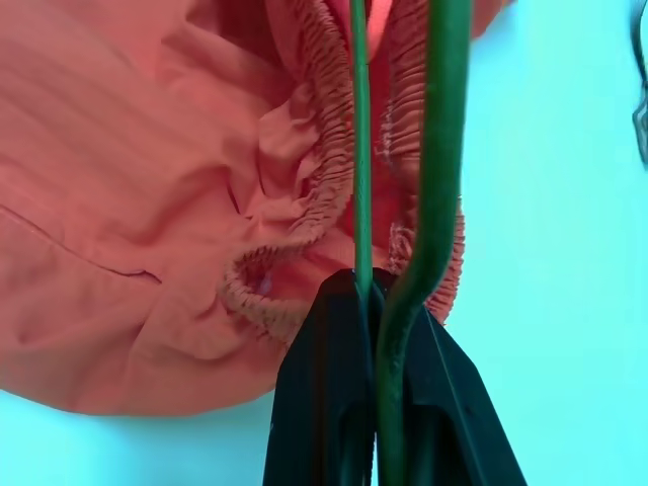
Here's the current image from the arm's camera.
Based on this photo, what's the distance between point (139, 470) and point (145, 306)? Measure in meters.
About 0.055 m apart.
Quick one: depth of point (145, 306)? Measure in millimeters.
126 mm.
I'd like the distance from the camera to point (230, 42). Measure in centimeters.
Approximately 17.2 cm.
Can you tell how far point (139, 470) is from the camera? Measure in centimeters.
I'd say 13.0 cm.
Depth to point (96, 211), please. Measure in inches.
I'd say 5.6 in.
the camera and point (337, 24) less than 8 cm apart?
nope
